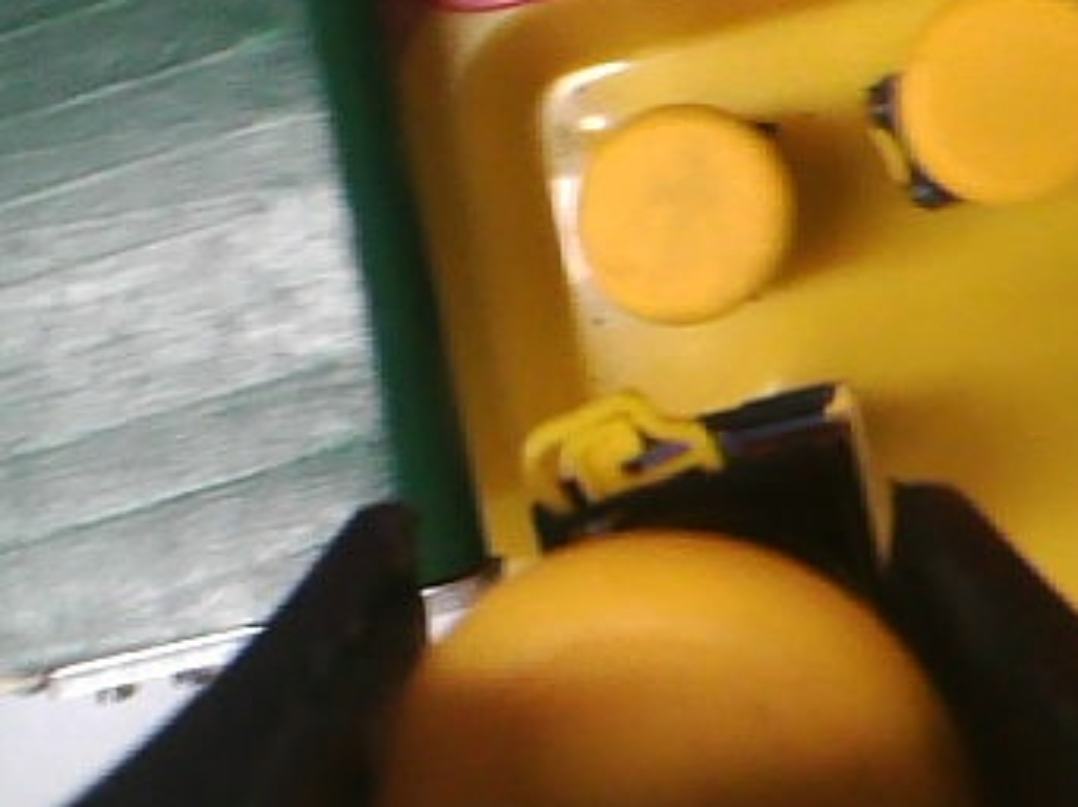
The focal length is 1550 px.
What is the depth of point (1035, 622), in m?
0.091
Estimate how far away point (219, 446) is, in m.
0.279
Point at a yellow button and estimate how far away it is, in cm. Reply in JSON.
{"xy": [688, 197], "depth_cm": 26.4}
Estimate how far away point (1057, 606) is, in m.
0.094
